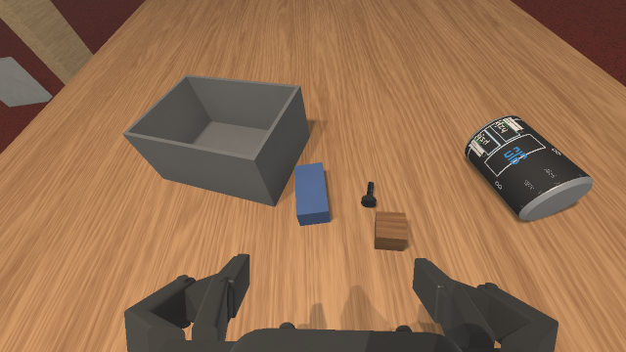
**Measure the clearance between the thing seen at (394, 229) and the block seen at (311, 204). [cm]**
5.6

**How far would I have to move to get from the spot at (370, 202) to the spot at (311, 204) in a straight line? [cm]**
7.6

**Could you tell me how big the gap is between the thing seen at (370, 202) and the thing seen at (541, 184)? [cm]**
12.7

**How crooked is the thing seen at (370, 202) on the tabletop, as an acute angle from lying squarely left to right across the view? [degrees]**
76

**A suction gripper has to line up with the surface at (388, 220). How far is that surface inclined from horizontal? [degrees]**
0

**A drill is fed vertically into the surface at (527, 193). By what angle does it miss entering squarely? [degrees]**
64

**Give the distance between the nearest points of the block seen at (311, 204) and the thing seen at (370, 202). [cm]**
4.3

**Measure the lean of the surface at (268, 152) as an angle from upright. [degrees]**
0

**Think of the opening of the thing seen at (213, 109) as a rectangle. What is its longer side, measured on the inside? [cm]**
19.3

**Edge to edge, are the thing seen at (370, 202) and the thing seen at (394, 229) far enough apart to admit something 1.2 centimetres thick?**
yes

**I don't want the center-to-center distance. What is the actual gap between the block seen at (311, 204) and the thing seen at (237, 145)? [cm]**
1.2

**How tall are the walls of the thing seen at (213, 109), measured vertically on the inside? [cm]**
9.3

